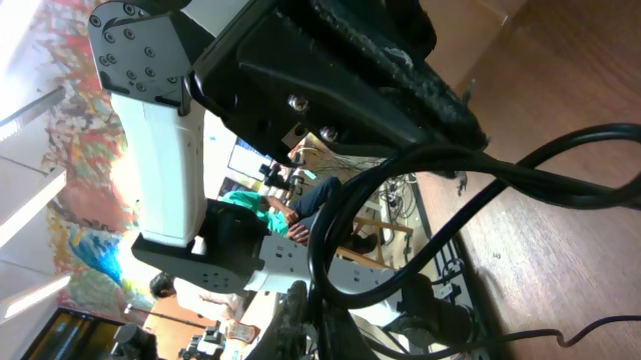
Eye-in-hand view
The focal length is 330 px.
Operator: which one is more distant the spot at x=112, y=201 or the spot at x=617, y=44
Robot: the spot at x=112, y=201
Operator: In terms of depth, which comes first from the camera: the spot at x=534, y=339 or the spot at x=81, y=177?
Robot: the spot at x=534, y=339
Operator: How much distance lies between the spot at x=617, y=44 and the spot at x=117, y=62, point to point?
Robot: 24.3 inches
